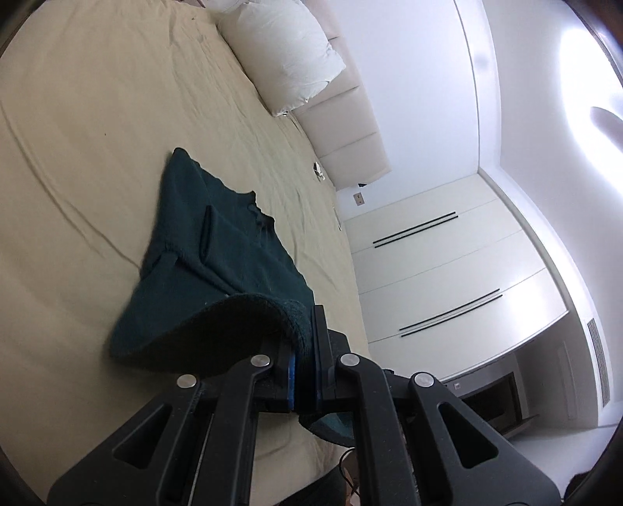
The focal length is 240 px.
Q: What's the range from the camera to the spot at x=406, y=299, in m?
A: roughly 2.256 m
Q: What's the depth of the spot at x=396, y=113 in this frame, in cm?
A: roughly 196.3 cm
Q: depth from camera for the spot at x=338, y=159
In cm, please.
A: roughly 217.7 cm
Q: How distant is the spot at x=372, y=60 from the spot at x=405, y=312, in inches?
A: roughly 93.3 in
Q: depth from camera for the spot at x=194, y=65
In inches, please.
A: roughly 18.0 in
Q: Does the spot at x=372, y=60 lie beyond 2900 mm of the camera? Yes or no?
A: no
